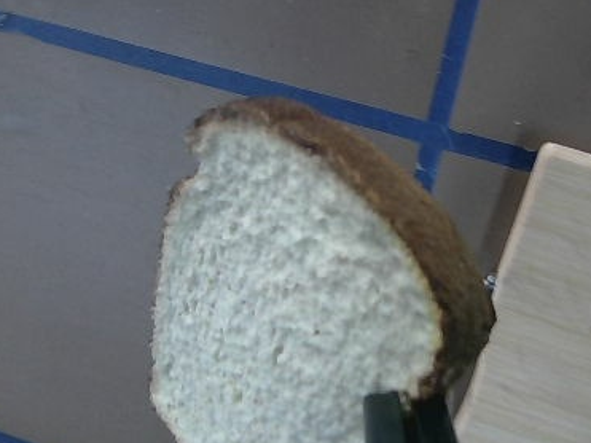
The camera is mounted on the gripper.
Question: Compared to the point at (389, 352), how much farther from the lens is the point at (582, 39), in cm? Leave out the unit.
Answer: 11.9

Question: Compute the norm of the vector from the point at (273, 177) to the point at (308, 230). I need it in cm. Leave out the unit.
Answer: 1.6

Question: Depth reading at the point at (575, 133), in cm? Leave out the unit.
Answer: 30.3

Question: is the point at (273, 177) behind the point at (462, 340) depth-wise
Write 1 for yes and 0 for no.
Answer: 1

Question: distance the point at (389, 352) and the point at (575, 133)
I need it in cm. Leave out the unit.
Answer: 17.7

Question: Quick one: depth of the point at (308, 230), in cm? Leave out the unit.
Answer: 18.5

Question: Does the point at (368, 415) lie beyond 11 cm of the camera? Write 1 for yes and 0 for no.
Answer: 1

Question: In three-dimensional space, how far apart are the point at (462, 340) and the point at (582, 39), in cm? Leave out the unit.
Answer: 18.3

